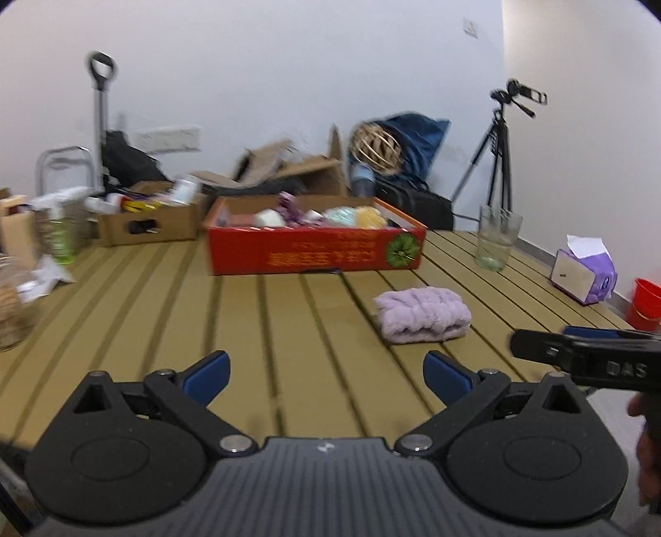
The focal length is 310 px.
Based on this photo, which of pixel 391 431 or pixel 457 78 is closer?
pixel 391 431

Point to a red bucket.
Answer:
(645, 300)

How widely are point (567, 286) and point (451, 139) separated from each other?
3.399 feet

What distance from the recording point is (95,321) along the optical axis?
0.291 meters

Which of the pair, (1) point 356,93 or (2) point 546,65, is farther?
(2) point 546,65

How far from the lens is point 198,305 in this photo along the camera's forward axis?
349 millimetres

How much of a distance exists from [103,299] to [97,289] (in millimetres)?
42

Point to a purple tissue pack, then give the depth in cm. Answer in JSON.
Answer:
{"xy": [585, 271], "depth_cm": 39.3}

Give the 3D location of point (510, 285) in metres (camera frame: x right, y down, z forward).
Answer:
(0.309, 0.013, 0.459)

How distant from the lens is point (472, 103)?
1.171 meters

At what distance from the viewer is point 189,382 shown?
99 millimetres

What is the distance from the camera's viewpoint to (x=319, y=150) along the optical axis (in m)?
1.127

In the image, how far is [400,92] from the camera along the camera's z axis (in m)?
1.091

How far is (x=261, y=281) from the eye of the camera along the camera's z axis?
0.417m

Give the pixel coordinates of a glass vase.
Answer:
(498, 238)

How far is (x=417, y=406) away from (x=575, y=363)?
0.138m

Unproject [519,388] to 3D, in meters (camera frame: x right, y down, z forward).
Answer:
(0.063, 0.036, 0.082)

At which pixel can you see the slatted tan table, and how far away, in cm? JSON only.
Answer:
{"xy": [248, 322], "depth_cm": 32.6}

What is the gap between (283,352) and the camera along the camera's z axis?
0.286 m

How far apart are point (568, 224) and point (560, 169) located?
1.187ft

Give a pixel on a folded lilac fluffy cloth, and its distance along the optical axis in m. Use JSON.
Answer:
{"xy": [422, 315], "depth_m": 0.291}

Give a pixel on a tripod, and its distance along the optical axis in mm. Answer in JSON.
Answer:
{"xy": [496, 153], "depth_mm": 1006}

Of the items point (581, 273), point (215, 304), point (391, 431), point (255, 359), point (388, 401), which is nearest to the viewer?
point (391, 431)
